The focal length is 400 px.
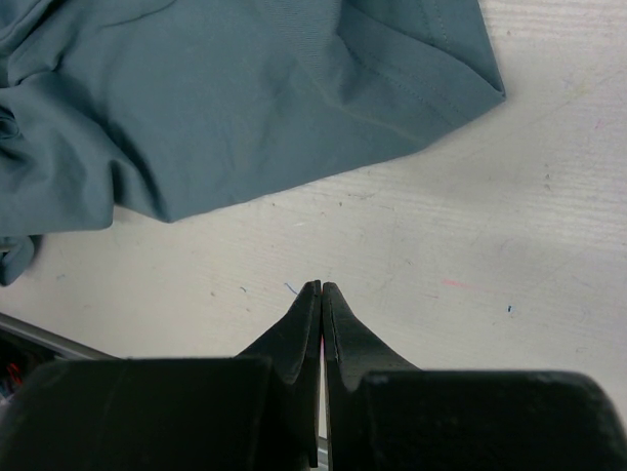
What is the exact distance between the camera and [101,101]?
274 mm

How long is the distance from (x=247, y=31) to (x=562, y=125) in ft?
0.534

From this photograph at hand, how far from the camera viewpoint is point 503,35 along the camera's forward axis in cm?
17.5

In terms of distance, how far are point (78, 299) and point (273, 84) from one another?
0.308 meters

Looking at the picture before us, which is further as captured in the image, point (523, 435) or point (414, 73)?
point (414, 73)

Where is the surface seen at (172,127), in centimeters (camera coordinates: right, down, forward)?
(-9.0, -6.9, 26.1)

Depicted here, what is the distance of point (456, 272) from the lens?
22.7cm

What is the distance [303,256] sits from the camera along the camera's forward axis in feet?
0.874

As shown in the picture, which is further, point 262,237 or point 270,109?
point 262,237

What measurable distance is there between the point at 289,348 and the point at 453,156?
0.155 m

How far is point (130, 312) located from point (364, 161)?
10.60 inches

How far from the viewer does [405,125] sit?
18.5 cm

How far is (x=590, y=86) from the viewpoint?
16.9cm

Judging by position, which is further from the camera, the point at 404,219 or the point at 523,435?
the point at 404,219

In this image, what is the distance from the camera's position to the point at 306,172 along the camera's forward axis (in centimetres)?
23.7

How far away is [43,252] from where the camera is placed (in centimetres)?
38.9

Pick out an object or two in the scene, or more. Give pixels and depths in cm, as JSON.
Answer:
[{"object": "bare table", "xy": [482, 328], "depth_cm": 23.4}]

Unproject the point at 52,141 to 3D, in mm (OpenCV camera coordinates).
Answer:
(-172, -62, 269)
